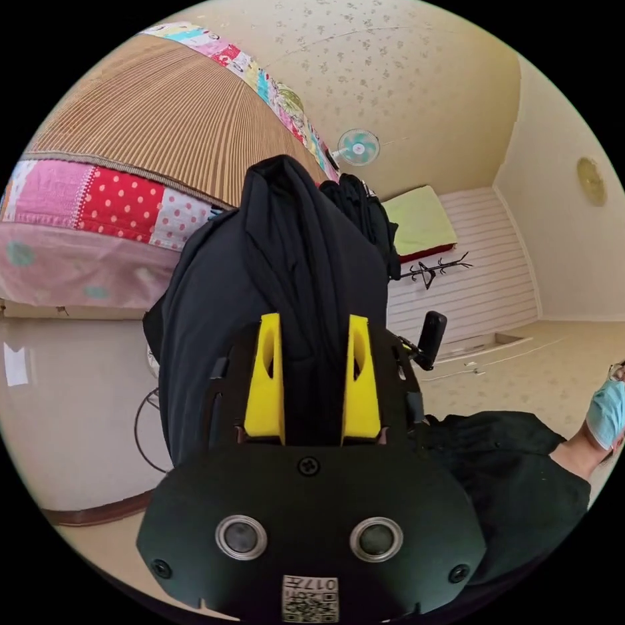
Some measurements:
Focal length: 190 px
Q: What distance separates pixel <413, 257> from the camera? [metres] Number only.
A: 2.6
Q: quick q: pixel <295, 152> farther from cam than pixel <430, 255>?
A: no
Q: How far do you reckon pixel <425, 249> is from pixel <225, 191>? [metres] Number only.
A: 2.9
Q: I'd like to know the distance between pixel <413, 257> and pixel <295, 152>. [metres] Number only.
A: 2.5
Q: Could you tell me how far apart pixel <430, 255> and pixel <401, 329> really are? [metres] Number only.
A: 1.3
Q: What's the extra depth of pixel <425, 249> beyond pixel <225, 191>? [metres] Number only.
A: 2.1
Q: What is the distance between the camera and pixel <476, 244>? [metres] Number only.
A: 2.3
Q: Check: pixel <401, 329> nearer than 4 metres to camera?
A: yes
